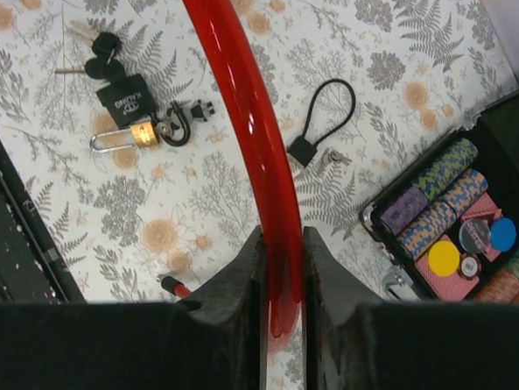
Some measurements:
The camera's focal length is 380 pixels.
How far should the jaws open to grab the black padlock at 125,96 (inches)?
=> 2.0
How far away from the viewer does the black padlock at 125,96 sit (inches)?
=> 17.5
